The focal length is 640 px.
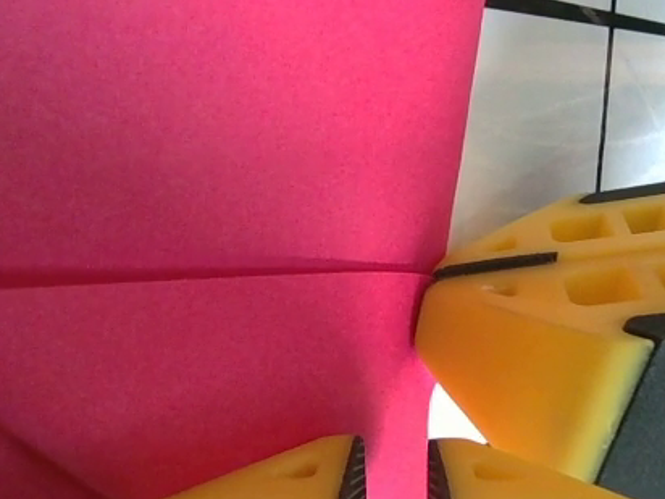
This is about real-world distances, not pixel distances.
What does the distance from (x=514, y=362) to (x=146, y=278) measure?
0.180 feet

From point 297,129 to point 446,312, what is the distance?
0.133 ft

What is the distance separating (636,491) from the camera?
0.091 meters

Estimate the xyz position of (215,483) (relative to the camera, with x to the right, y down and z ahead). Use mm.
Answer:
(-14, 27, 77)

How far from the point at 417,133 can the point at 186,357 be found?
52mm

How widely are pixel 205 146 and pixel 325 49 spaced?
0.023 metres

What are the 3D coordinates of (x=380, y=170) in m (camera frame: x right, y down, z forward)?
(0.008, -0.012, 0.099)

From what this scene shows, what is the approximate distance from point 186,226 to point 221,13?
0.081ft

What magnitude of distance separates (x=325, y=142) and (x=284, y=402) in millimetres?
37

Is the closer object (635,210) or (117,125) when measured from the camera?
(117,125)

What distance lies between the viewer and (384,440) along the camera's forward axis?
0.114 m

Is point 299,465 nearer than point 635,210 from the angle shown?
Yes

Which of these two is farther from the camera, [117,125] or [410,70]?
[410,70]

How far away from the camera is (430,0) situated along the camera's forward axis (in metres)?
0.101

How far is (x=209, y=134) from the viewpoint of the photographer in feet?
0.247

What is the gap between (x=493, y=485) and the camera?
0.073m

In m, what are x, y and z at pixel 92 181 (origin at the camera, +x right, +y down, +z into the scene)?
(-0.024, -0.007, 0.066)

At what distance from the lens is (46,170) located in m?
0.062

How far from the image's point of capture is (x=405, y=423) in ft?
0.386

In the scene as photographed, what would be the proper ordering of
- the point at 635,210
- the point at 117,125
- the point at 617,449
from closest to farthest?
the point at 117,125 < the point at 617,449 < the point at 635,210

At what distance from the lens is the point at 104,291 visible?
69mm

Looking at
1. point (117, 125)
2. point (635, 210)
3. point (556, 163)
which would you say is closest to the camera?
point (117, 125)

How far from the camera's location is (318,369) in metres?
0.097
